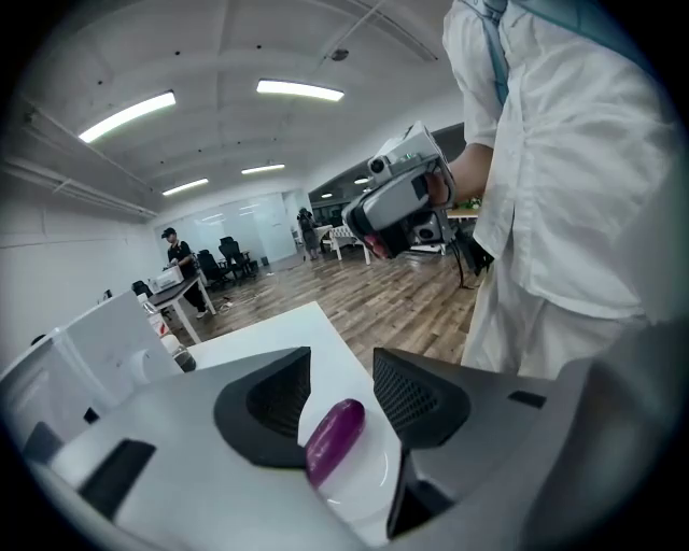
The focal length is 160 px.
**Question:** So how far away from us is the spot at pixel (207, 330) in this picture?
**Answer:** 188.0 cm.

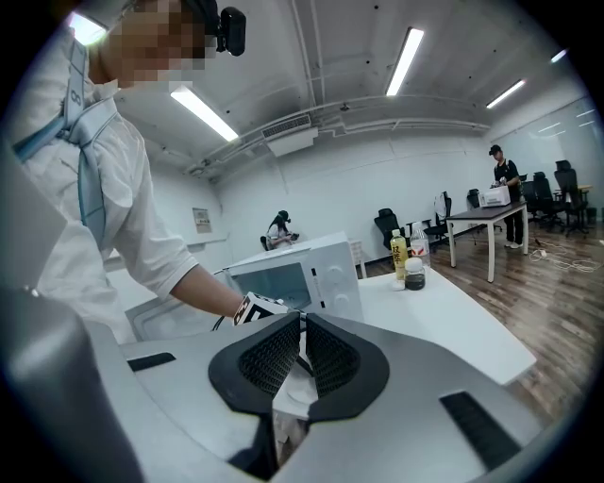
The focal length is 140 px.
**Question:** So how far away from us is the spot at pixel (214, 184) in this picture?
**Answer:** 303.4 cm.

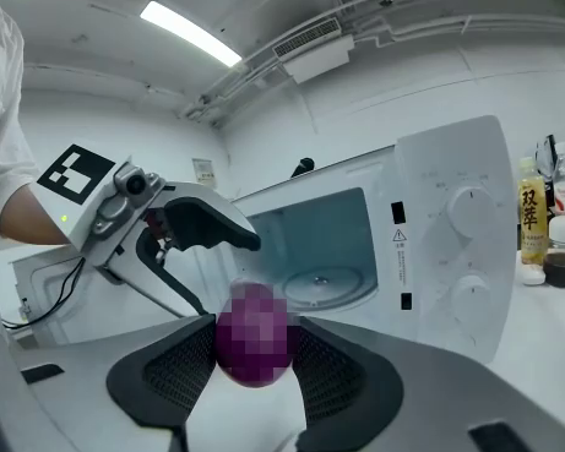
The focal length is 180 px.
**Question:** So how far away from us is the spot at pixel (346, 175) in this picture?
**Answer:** 19.7 cm.

